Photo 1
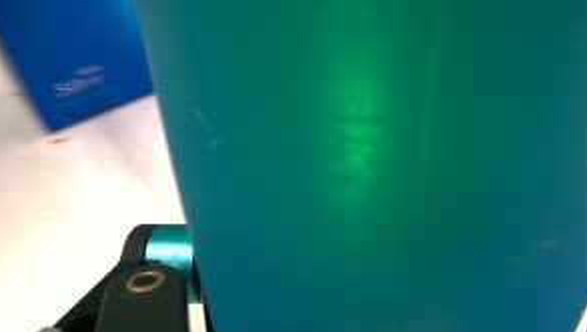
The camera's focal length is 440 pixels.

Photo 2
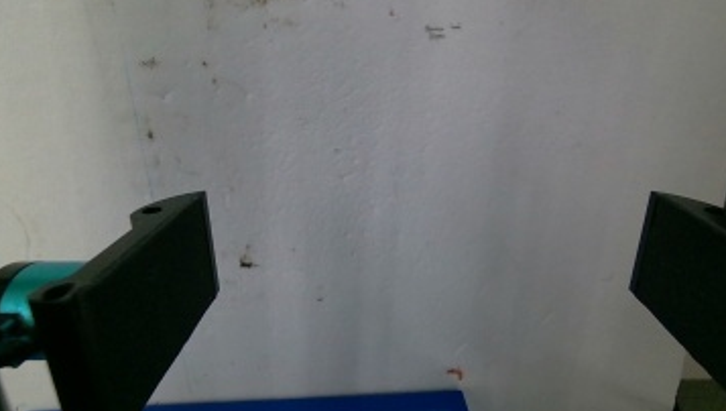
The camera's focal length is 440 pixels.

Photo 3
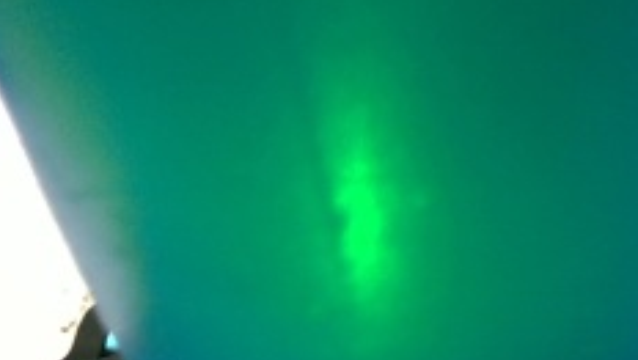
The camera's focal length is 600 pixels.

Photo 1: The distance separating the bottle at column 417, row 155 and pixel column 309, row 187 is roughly 1.2 cm.
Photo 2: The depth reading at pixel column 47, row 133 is 20.4 cm.
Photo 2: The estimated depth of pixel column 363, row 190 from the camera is 21.9 cm.
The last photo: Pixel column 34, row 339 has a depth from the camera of 19.8 cm.
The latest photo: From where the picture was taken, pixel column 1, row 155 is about 30.0 cm away.
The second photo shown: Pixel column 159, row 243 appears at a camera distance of 7.5 cm.
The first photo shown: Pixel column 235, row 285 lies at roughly 6.4 cm from the camera.
